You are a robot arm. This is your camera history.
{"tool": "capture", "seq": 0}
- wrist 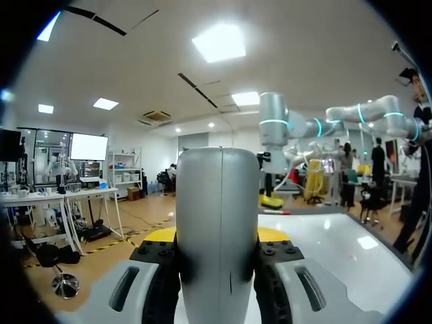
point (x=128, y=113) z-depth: 3.2 m
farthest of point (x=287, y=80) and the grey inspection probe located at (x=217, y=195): point (x=287, y=80)
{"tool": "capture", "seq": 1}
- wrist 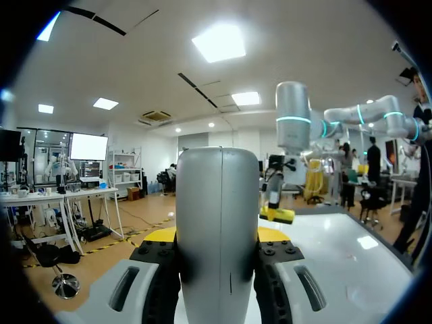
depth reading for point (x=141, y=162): 4.6 m
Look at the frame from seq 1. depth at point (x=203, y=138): 5.4 m
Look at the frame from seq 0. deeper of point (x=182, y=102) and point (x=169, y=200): point (x=169, y=200)
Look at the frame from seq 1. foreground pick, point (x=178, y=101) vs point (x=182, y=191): point (x=182, y=191)
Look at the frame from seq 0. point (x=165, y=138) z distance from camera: 5.5 m
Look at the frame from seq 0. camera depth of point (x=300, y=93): 2.5 m
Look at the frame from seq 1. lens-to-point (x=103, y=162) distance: 3.5 m
